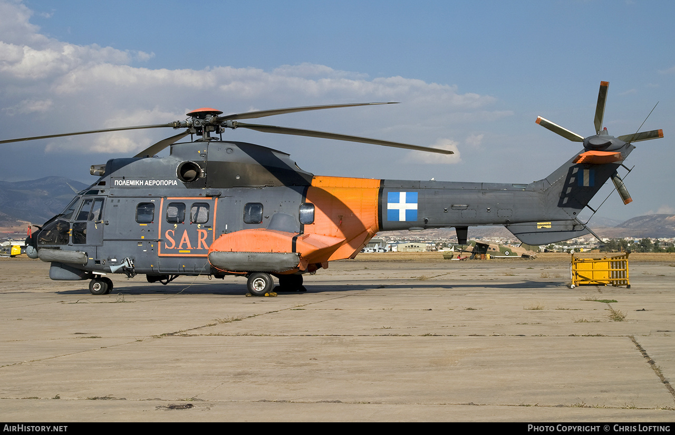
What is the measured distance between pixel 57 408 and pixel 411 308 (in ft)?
30.2

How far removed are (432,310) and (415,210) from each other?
213 inches

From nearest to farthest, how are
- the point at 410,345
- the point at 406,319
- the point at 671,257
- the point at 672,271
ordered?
the point at 410,345
the point at 406,319
the point at 672,271
the point at 671,257

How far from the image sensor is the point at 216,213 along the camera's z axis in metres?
17.6

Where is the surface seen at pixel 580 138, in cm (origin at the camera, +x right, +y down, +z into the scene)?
(758, -245, 1748)

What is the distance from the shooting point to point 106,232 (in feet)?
59.4

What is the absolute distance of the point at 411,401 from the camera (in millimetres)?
5438

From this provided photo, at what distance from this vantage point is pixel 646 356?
726 cm

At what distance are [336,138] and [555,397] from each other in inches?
451

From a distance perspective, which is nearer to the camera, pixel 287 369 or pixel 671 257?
pixel 287 369

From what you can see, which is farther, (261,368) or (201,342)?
(201,342)

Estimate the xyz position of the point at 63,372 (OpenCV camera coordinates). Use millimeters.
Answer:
(-3359, 1900, 6871)

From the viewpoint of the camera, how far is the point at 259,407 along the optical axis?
5.29 meters

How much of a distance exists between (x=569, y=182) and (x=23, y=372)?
15414 mm

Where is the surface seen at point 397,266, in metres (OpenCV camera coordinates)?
(4.57, 3.69, 42.47)

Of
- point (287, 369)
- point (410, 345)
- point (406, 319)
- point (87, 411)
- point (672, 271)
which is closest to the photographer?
point (87, 411)

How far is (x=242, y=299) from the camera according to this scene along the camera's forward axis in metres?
16.5

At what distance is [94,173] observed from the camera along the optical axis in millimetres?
19203

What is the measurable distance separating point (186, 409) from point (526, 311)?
29.8ft

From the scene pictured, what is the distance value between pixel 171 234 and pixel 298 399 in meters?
13.1

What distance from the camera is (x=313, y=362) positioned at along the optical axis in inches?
291

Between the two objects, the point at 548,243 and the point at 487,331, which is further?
the point at 548,243

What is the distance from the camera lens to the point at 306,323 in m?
11.1
